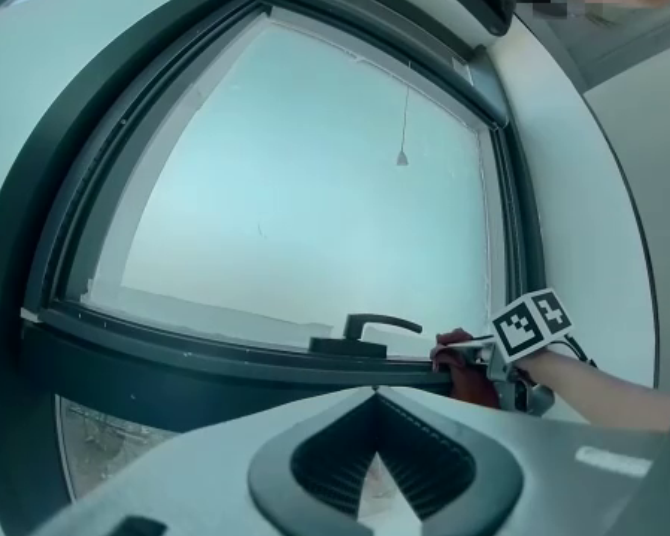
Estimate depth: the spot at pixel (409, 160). 47.1cm
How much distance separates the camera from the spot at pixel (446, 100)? 54.4cm
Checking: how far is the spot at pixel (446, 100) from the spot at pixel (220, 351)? 81.2cm
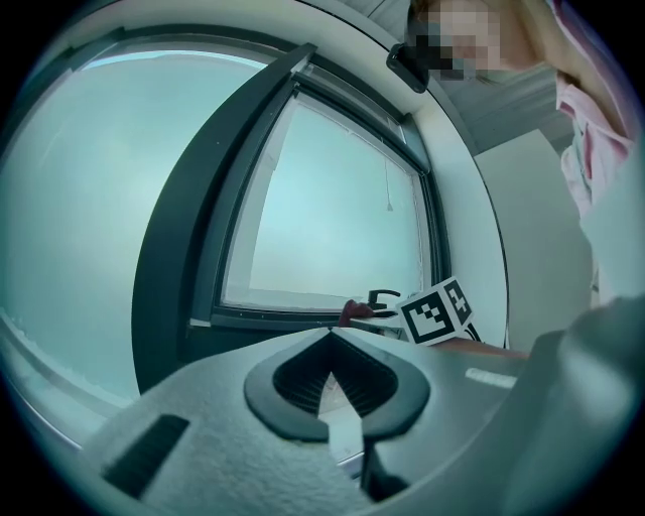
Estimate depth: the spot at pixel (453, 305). 14.0cm
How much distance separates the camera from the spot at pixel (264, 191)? 34.8cm
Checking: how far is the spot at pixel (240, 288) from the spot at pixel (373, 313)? 27.3cm
